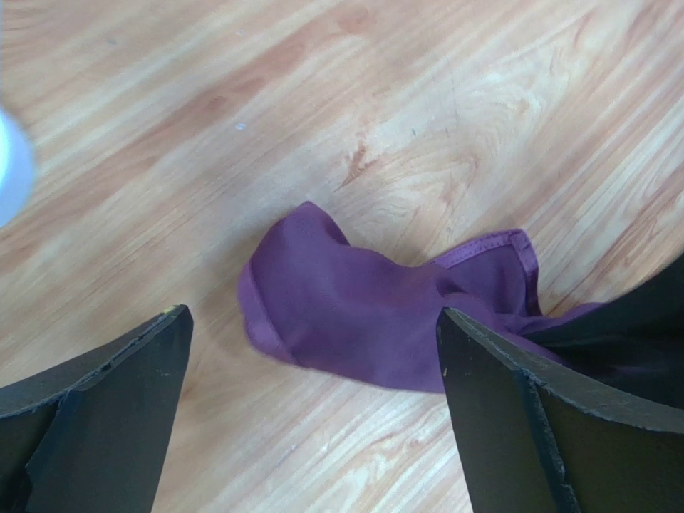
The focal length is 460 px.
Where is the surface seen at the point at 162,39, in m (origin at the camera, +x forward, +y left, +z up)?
(0.204, 0.081, 0.098)

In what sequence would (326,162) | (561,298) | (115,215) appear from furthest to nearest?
(561,298), (326,162), (115,215)

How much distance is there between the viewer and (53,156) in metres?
0.186

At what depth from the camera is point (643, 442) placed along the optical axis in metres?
0.058

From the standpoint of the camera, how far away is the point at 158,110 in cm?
20.1

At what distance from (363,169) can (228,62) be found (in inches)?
3.22

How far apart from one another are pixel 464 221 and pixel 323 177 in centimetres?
8.2

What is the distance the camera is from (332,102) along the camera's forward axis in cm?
23.1

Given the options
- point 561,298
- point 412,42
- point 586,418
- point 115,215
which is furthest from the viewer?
point 561,298

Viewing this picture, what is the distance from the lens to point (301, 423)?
0.216m

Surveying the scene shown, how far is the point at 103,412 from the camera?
3.35 inches

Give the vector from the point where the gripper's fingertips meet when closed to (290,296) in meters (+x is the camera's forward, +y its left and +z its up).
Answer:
(0.043, 0.013, 0.004)

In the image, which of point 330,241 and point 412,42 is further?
point 412,42

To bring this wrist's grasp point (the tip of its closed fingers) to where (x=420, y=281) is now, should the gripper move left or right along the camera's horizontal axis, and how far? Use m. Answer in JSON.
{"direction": "right", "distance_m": 0.044}

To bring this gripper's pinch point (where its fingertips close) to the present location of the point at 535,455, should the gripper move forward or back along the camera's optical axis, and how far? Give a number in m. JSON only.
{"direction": "back", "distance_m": 0.064}

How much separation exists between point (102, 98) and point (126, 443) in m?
0.157

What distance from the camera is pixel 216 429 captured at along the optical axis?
20.3 centimetres

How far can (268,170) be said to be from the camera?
21.7 centimetres

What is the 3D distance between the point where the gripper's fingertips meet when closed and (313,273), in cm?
4.6

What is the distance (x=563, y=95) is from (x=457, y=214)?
4.19 inches

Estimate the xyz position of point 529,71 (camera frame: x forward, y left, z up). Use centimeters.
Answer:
(27.5, -10.9, 10.8)

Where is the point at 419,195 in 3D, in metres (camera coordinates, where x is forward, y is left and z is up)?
(0.245, -0.040, 0.032)

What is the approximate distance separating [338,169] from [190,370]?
11.8 centimetres

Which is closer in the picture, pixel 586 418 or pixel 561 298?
pixel 586 418

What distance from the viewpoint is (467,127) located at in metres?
0.258

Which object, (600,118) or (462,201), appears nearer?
(462,201)

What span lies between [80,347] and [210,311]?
0.055 metres
